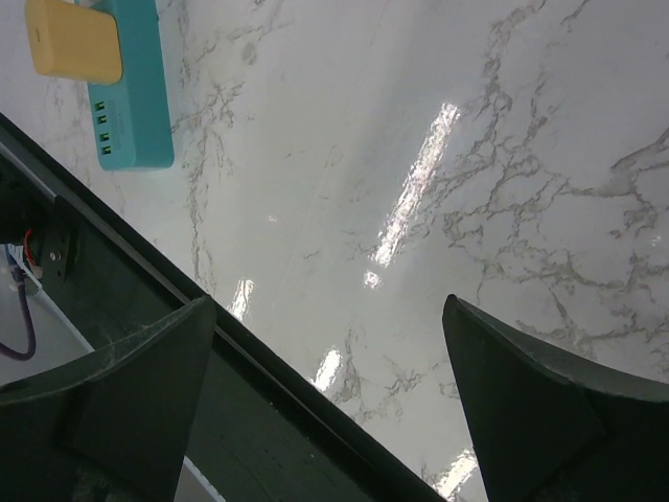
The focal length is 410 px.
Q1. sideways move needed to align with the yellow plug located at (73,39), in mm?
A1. 153 millimetres to the left

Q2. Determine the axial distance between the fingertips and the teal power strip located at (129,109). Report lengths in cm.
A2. 17.1 centimetres

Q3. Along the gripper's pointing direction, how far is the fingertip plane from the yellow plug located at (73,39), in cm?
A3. 17.6 centimetres

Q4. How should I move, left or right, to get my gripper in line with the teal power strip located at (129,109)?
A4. left

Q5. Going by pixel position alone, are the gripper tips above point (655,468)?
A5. yes

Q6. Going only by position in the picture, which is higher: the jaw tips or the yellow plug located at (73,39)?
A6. the yellow plug located at (73,39)

